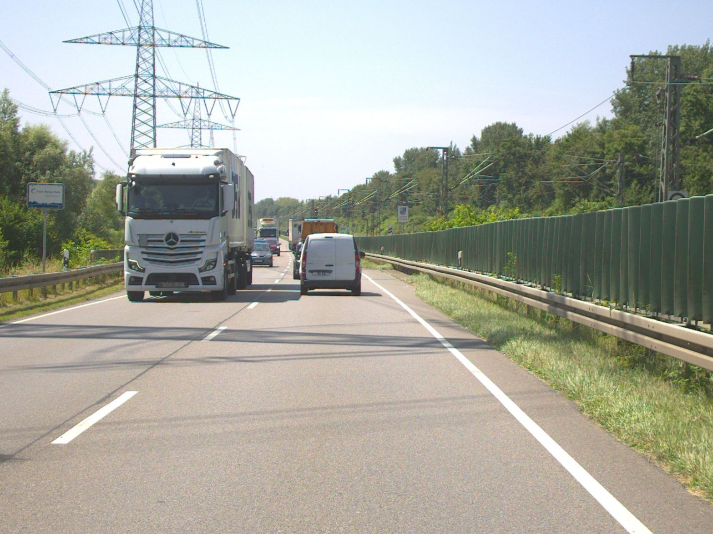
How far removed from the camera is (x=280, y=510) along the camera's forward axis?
28.9 ft

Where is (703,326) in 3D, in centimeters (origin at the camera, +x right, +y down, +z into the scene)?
(342, 59, 1535)

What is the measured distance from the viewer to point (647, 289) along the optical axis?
18.4 metres

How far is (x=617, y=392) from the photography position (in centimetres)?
1455

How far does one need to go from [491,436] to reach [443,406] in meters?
1.94

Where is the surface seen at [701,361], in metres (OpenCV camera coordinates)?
(3.04, 0.83, 13.75)

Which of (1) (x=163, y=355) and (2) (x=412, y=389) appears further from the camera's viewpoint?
(1) (x=163, y=355)

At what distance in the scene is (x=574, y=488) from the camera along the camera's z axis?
9.67 meters

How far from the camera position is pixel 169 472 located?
1035cm

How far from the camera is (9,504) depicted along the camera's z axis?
8.91m

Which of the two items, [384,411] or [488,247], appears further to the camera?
[488,247]

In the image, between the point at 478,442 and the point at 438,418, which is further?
the point at 438,418

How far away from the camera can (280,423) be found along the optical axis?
43.0 ft

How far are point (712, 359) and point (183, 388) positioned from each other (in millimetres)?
5597

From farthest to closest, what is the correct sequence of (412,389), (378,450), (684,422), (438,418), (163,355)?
1. (163,355)
2. (412,389)
3. (438,418)
4. (684,422)
5. (378,450)

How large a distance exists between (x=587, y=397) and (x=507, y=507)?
6.04 metres

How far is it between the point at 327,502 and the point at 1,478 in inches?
86.8

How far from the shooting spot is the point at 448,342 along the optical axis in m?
23.9

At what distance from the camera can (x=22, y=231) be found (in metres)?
71.7

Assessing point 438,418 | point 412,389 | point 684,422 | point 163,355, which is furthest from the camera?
point 163,355

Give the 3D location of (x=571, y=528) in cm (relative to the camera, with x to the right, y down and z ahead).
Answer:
(117, 141, 845)

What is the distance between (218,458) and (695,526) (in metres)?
3.72

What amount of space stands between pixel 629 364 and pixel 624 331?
22.0 inches
